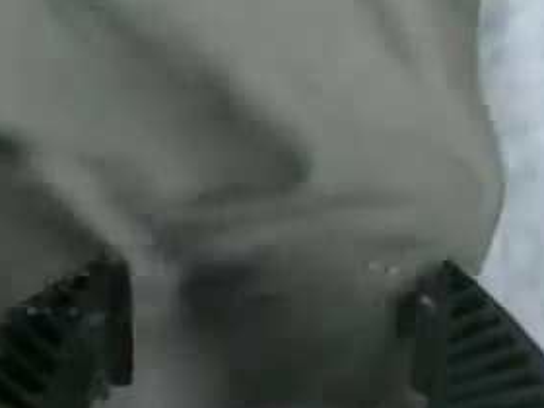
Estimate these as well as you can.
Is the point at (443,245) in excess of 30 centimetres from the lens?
no

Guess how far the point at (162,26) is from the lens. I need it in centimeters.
about 12.6 centimetres

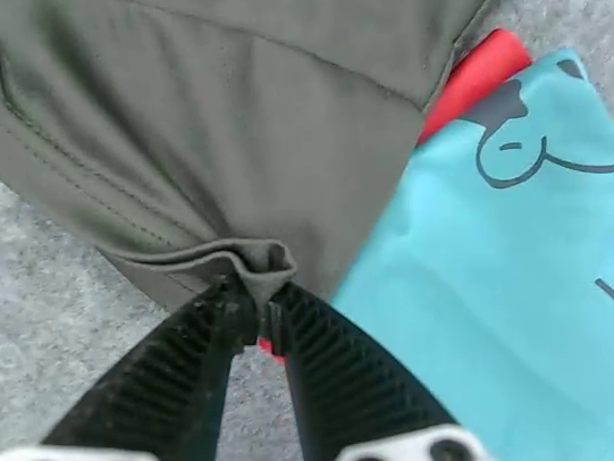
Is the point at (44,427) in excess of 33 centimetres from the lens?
no

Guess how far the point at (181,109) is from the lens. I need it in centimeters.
about 16.0 centimetres

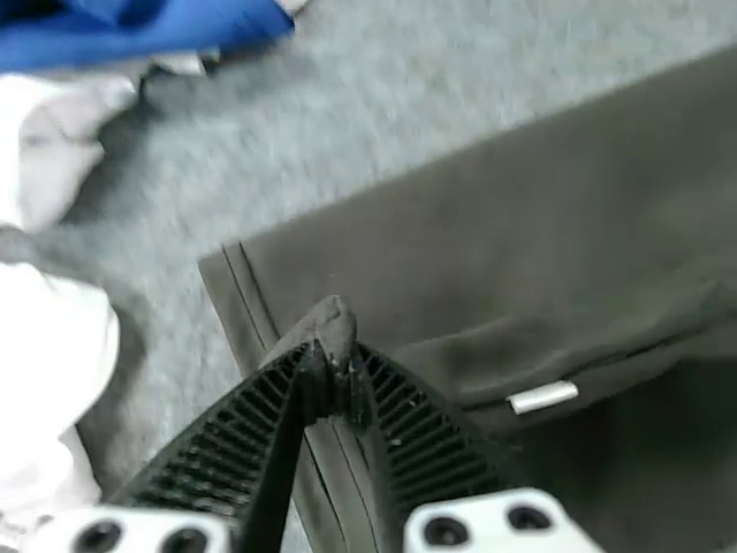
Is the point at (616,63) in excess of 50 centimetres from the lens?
no

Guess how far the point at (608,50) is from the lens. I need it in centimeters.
about 22.3 centimetres

